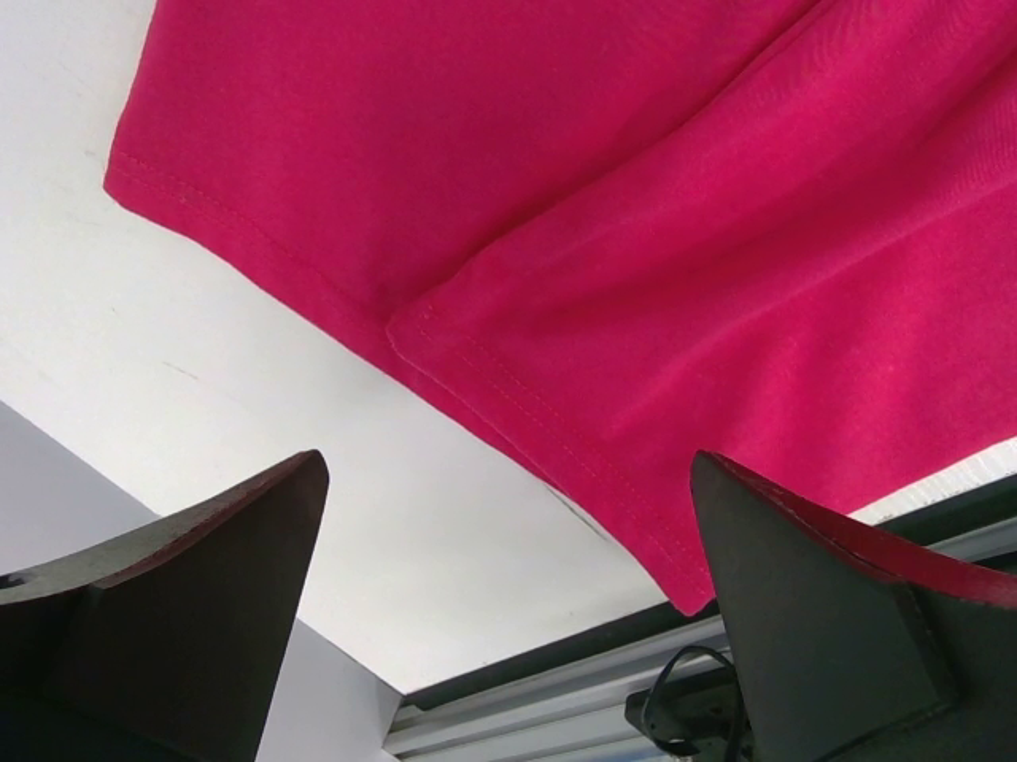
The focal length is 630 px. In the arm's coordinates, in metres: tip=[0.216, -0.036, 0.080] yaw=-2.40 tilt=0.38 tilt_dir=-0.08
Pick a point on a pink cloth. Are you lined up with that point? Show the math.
Pink cloth: pixel (638, 234)
Where the gripper would land: (561, 334)
Offset right in the image ~ 0.021 m
Offset up in the image ~ 0.036 m
Image right, in the arm's axes = (cos(yaw), sin(yaw)) = (cos(-2.40), sin(-2.40)) = (-0.737, -0.675)
Image up, in the arm's axes = (-sin(yaw), cos(yaw)) = (0.675, -0.737)
Move = offset right * image right + offset up * image up = 0.021 * (-0.737, -0.675) + 0.036 * (0.675, -0.737) = (0.009, -0.041) m
Target = tip + move = (0.216, -0.036) + (0.009, -0.041) = (0.225, -0.077) m
Distance to move = sqrt(0.009**2 + (-0.041)**2) = 0.042 m
Lined up (within 0.02 m)? 0.042 >= 0.02, so no
